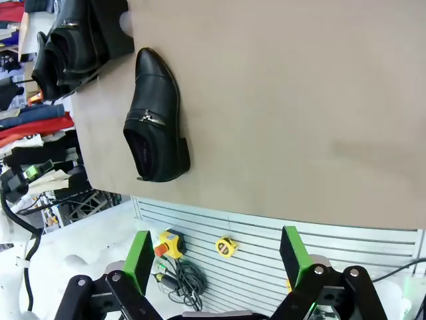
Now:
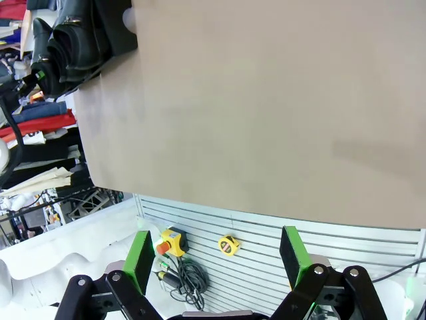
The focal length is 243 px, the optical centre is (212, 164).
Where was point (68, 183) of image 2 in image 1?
[66, 186]
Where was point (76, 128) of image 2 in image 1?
[74, 130]
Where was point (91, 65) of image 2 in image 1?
[88, 68]
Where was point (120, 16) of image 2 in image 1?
[116, 19]
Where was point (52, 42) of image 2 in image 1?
[50, 45]
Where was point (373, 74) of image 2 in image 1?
[368, 76]
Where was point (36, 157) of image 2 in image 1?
[34, 159]
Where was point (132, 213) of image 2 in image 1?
[130, 215]
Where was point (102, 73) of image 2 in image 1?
[99, 75]
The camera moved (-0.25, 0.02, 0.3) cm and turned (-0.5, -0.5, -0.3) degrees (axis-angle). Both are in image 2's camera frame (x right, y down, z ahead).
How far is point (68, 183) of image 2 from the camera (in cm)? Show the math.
In image 1: (66, 186)
Lens distortion: too large to triangulate
Depth by eye ≈ 155.4 cm
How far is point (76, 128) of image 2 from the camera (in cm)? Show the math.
In image 1: (74, 130)
Lens distortion: too large to triangulate
Depth by eye ≈ 168.4 cm
